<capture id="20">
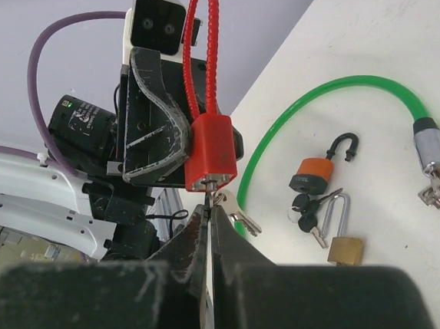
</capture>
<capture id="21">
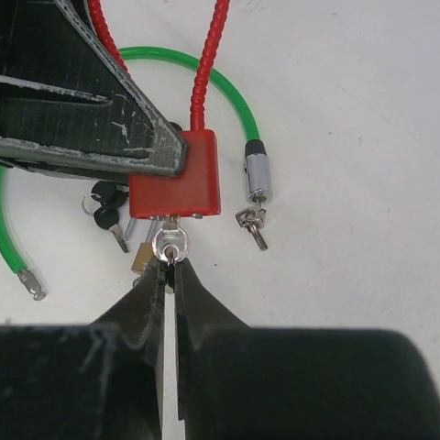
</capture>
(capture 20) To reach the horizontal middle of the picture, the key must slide left.
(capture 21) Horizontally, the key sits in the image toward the left.
